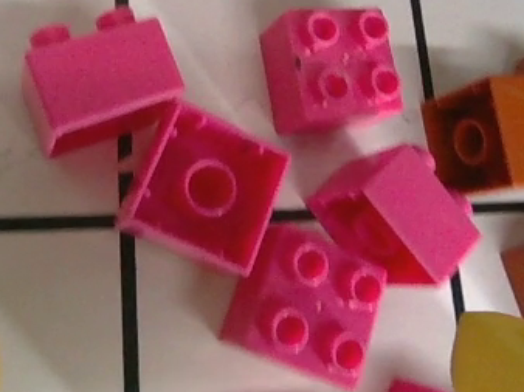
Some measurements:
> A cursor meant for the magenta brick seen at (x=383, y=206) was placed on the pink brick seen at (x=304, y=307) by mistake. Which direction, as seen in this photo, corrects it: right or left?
right
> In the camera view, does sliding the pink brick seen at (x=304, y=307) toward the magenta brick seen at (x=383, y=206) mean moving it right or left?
right
